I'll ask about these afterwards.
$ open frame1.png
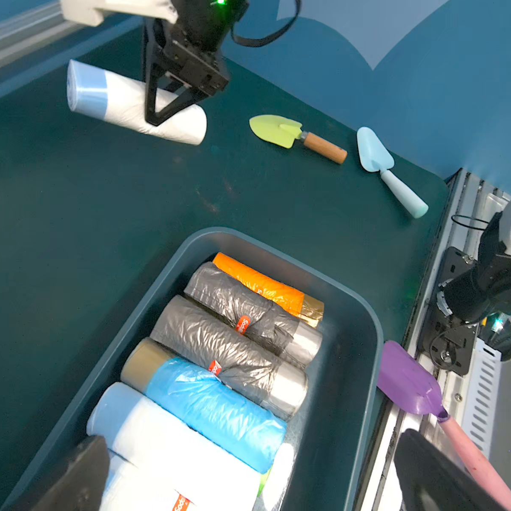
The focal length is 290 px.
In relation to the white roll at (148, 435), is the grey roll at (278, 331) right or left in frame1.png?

right

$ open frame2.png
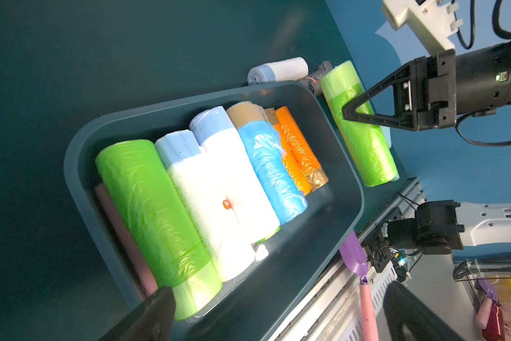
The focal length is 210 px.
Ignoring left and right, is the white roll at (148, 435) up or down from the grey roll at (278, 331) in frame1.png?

down

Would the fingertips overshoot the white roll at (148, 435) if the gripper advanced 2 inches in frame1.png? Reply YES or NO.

NO

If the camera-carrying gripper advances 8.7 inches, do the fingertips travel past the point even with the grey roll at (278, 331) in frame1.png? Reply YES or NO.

YES

